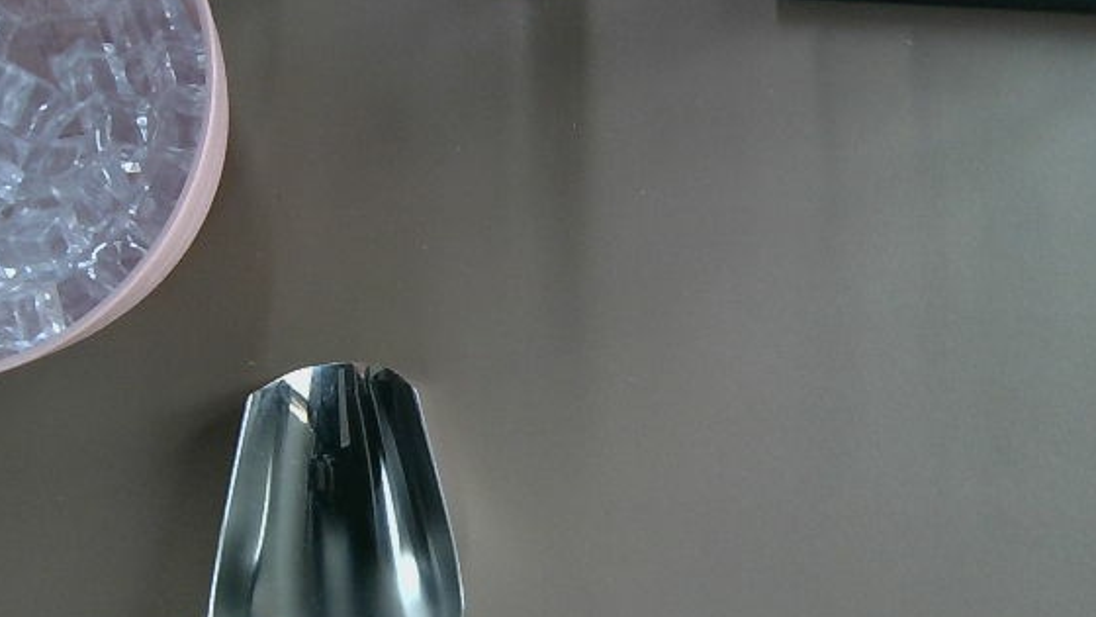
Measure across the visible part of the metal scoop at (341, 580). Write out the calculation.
Real span ≈ 9.6 cm
Edge pixels: (216, 565), (463, 596)
Apparent span = √((463 - 216)² + (596 - 565)²) = 249 px
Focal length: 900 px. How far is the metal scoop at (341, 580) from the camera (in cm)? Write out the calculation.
Depth = focal length × real span / apparent span = 900 × 9.6 / 249 = 34.7 cm
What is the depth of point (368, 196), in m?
0.391
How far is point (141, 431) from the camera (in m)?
0.386
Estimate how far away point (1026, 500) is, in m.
0.378
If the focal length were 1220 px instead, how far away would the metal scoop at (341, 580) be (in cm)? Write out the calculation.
Depth = focal length × real span / apparent span = 1220 × 9.6 / 249 = 47.0 cm
